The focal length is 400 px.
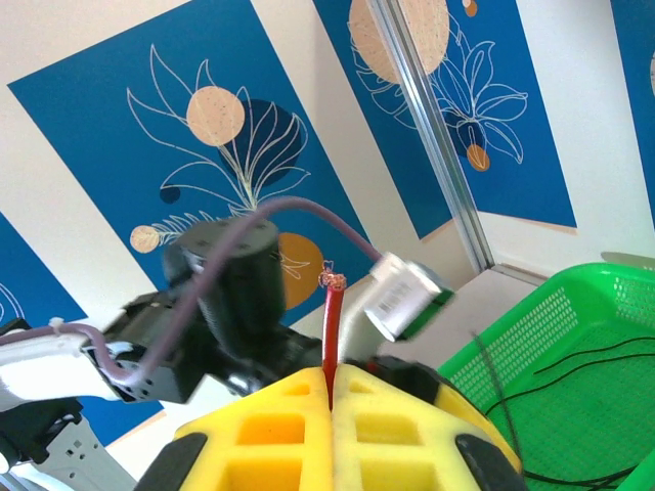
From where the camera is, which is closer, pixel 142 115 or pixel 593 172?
pixel 593 172

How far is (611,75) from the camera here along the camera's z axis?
0.498 m

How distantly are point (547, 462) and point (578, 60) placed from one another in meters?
0.520

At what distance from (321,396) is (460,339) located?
0.756 meters

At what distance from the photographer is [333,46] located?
770mm

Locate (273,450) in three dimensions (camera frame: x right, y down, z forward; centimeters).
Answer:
(-0.8, 3.1, 6.0)

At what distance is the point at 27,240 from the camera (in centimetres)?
66.3

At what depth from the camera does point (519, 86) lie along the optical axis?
2.060 ft

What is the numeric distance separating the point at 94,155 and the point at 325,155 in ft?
1.357

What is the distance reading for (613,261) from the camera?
652 millimetres

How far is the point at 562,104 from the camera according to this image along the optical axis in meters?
0.580

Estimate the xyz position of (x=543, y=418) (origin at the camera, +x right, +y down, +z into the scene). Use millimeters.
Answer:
(302, 240, 551)

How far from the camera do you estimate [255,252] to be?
230 mm

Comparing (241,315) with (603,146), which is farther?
(603,146)

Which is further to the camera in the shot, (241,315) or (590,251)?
(590,251)

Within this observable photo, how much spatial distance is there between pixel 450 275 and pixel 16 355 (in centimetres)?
84.9

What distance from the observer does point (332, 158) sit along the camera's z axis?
81.3cm
